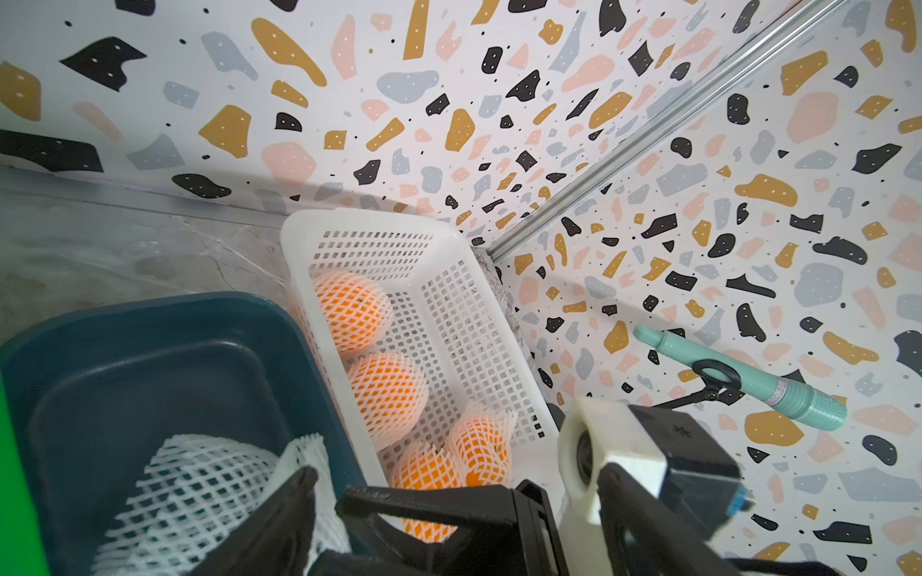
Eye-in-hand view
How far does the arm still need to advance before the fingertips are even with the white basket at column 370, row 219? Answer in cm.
27.0 cm forward.

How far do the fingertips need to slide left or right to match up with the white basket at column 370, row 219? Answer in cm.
Roughly 8.8 cm left for the white basket at column 370, row 219.

